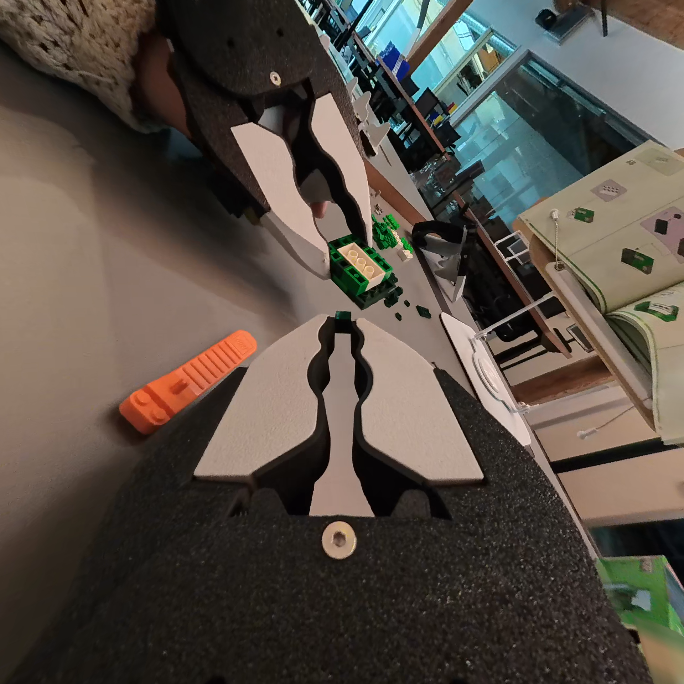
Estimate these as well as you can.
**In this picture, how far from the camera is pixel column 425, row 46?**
402.2 centimeters

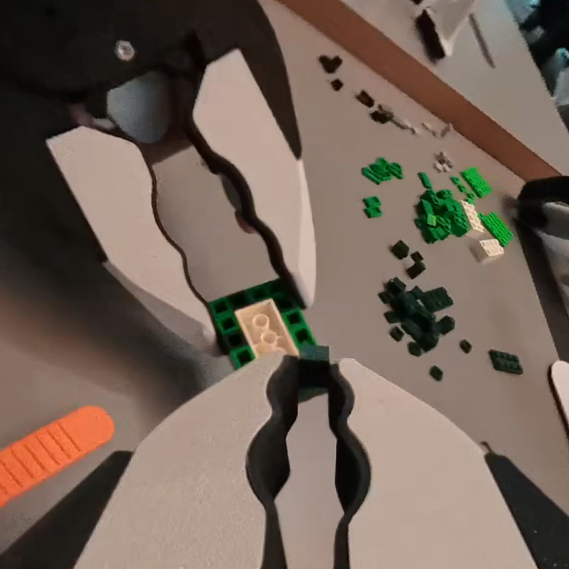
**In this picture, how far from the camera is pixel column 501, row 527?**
7.3 centimeters

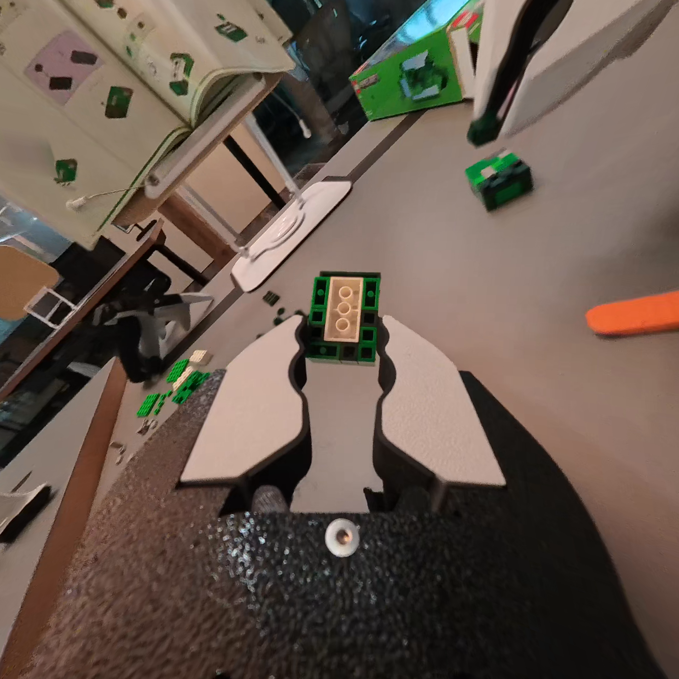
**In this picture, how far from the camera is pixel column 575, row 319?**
14.3 centimeters

